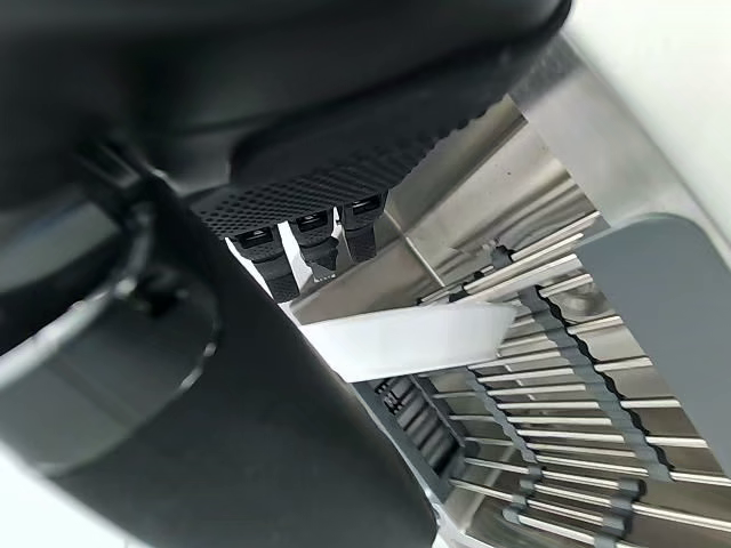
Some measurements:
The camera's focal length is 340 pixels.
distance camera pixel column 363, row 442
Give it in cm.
7.1
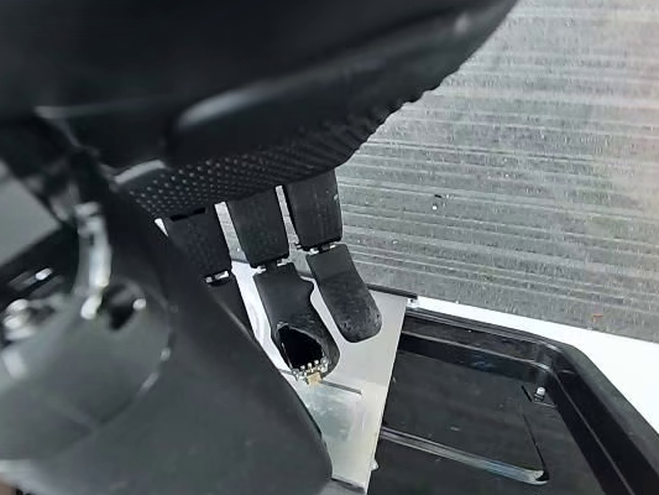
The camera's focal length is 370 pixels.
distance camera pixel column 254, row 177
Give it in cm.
8.7
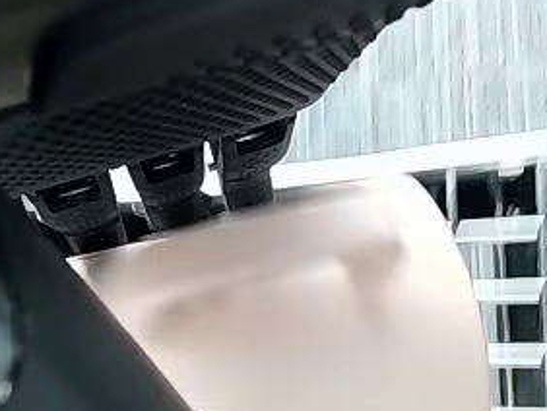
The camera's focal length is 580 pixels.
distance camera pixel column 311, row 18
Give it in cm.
7.4
